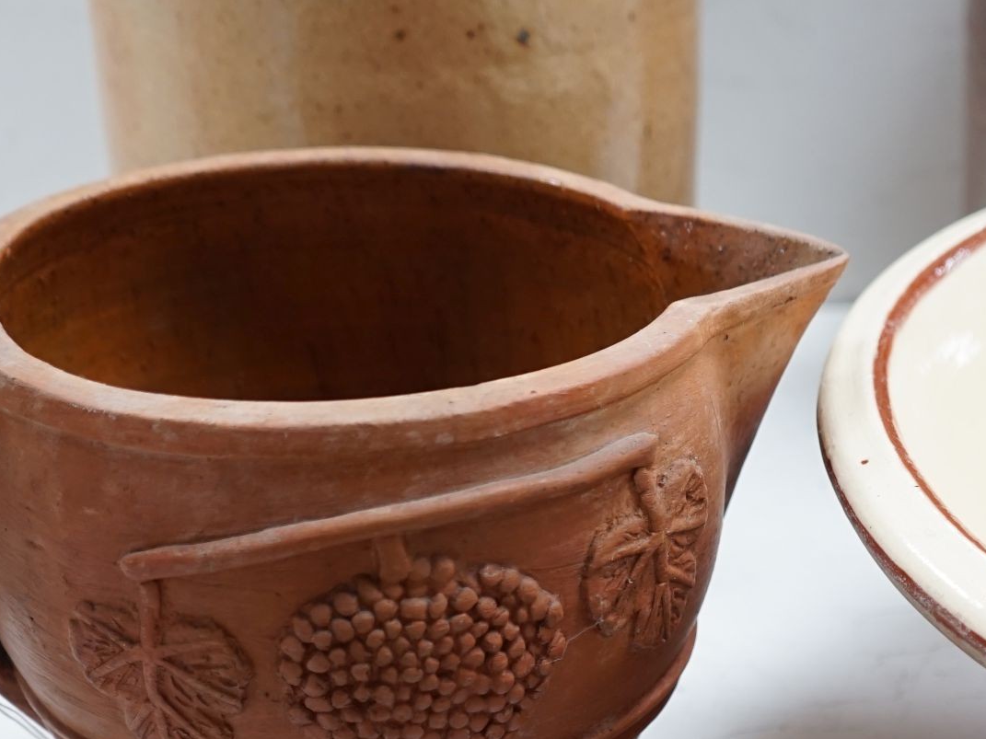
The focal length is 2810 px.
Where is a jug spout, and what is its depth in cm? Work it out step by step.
Pixel: (742, 294)
Edge pixels: (706, 214), (775, 388)
Span in the image = √((775 − 706)² + (388 − 214)²) = 187 px
Actual span ≈ 3.9 cm
Depth = focal length × actual span ÷ span in the image = 2810 × 3.9 ÷ 187 = 58.6 cm
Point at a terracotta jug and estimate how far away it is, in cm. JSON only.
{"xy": [325, 490], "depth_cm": 52.5}
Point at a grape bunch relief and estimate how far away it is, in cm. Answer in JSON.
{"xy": [422, 692], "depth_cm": 54.9}
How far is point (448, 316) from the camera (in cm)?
67.8
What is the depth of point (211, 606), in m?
0.54
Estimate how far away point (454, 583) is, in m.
0.54
